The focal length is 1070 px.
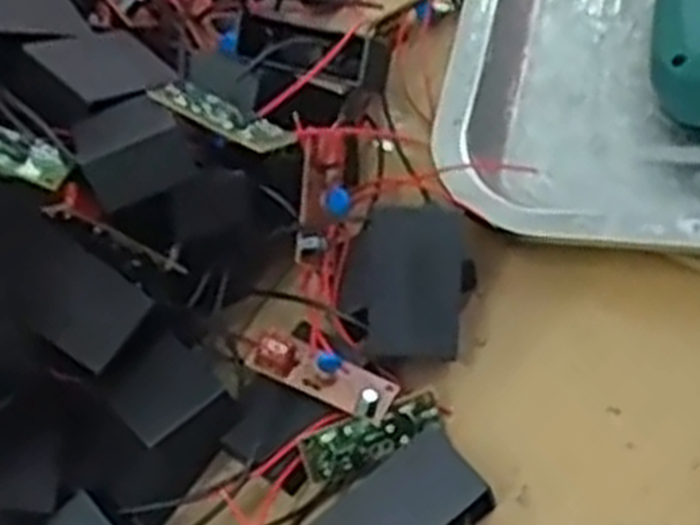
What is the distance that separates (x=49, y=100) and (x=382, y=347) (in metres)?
0.127

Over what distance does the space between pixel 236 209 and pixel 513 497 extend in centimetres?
12.7

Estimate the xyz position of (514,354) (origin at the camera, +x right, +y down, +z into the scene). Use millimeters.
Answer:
(54, 30, 350)

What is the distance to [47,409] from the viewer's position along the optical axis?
1.167 feet

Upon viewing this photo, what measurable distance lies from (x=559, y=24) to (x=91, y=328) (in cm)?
21.9

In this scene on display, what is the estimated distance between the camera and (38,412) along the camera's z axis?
0.355m

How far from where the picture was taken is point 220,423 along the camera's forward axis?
0.335m

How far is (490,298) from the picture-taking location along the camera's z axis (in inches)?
14.33

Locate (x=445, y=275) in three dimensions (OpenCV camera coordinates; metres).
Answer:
(0.030, 0.005, 0.338)

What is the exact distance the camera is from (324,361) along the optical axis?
330 millimetres

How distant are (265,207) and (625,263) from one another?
0.394 feet

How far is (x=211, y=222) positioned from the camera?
14.00 inches

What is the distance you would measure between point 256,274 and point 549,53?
0.149 meters

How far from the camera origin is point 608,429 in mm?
327

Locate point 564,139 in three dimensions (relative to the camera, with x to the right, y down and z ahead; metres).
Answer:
(0.079, -0.045, 0.395)

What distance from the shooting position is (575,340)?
34.8 centimetres

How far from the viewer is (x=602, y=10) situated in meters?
0.426
